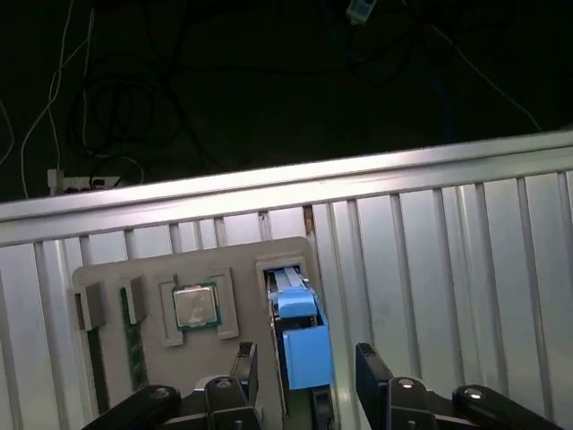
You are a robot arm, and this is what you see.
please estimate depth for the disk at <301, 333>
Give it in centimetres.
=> About 15.7 centimetres.
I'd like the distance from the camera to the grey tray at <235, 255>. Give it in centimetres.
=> About 30.7 centimetres.
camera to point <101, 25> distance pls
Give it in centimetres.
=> About 112.7 centimetres.
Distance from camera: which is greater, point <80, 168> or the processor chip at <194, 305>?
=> Point <80, 168>.
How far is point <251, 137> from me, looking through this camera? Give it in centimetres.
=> About 114.1 centimetres.
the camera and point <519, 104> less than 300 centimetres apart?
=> Yes.
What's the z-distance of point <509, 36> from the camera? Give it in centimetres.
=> About 116.6 centimetres.
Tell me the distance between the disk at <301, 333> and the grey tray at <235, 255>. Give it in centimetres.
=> About 15.9 centimetres.
